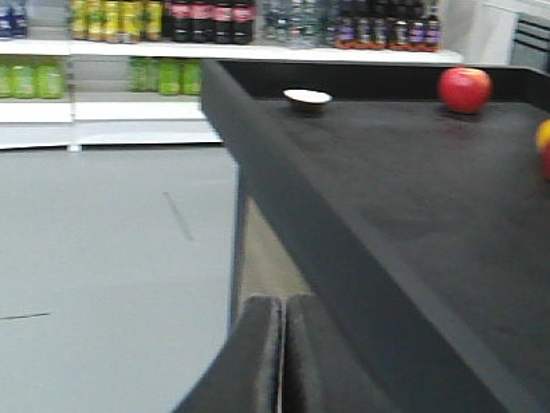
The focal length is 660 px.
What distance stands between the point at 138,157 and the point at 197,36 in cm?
62.9

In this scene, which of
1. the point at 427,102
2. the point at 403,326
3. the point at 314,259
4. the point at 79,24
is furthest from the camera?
the point at 79,24

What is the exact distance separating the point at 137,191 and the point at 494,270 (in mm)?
1965

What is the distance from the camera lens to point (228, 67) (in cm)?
123.0

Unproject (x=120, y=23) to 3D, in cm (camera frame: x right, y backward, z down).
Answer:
(-66.6, -283.3, -78.7)

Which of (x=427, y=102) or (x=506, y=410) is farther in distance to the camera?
(x=427, y=102)

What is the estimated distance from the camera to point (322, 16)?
3167 mm

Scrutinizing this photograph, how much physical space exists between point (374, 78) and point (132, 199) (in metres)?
1.38

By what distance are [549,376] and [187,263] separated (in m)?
1.59

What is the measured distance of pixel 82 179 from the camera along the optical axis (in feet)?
8.51

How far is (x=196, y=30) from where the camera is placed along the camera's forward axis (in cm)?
298.5

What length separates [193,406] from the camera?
0.267 ft

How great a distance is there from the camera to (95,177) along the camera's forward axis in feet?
8.59

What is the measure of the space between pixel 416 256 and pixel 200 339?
108.4cm

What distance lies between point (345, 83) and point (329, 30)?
1998 mm

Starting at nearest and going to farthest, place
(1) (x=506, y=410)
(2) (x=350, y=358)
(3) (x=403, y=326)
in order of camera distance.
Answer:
1. (2) (x=350, y=358)
2. (1) (x=506, y=410)
3. (3) (x=403, y=326)

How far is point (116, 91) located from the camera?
315.0 cm

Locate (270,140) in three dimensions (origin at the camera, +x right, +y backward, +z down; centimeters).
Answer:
(-0.7, -86.5, -8.7)

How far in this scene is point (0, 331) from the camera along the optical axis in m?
1.70

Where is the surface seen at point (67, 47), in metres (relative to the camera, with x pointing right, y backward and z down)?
(-0.856, -2.737, -0.658)

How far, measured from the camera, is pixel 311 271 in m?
0.74

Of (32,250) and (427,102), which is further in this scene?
(32,250)

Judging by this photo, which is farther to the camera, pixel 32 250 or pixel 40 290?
pixel 32 250
